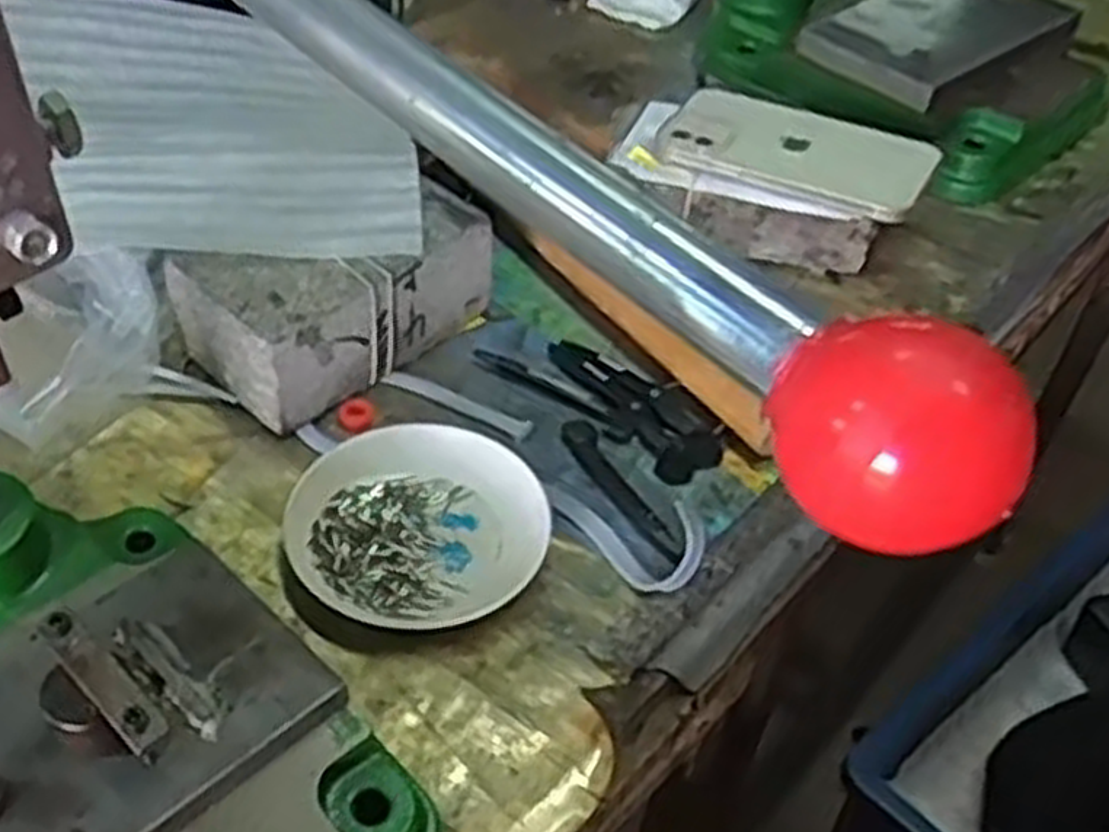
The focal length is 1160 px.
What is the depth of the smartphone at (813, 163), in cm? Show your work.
Edge pixels: (659, 130), (923, 192)
Real size parallel to the image plane ≈ 15.4 cm
Apparent size = sqrt((923 - 659)^2 + (192 - 130)^2) = 271 px
Distance from the camera = focal length * real size / apparent size = 1160 * 15.4 / 271 = 65.9 cm
